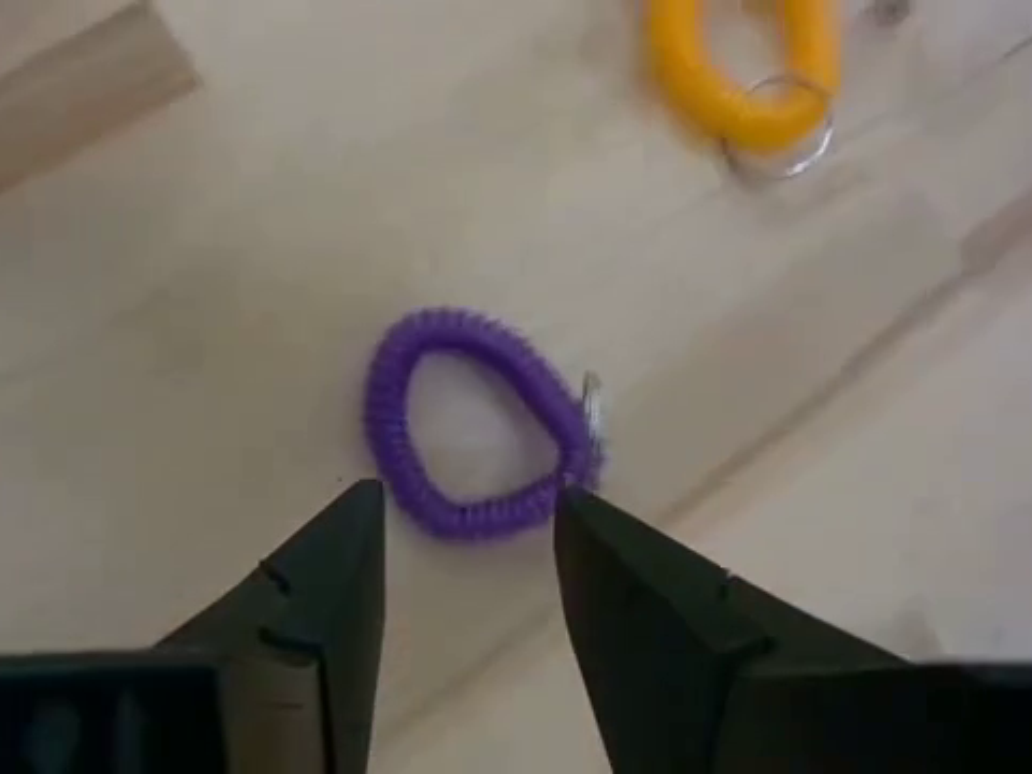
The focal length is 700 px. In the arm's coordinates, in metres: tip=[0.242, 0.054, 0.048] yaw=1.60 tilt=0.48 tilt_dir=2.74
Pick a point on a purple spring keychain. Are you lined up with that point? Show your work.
Purple spring keychain: pixel (474, 448)
Going straight down, the gripper lands at: (420, 495)
Error right in the picture ≈ 0.012 m
Error up in the picture ≈ 0.011 m
Picture right, in the arm's axes = (cos(yaw), sin(yaw)) = (cos(1.60), sin(1.60)) = (-0.029, 1.000)
Picture up, in the arm's axes = (-sin(yaw), cos(yaw)) = (-1.000, -0.029)
Move = error right × picture right + error up × picture up = 0.012 × (-0.029, 1.000) + 0.011 × (-1.000, -0.029) = (-0.011, 0.012) m
Goal = tip + move = (0.242, 0.054) + (-0.011, 0.012) = (0.231, 0.066) m
Length of the move = √((-0.011)² + 0.012²) = 0.016 m
Lined up (within 0.02 m)? 0.016 < 0.02, so yes
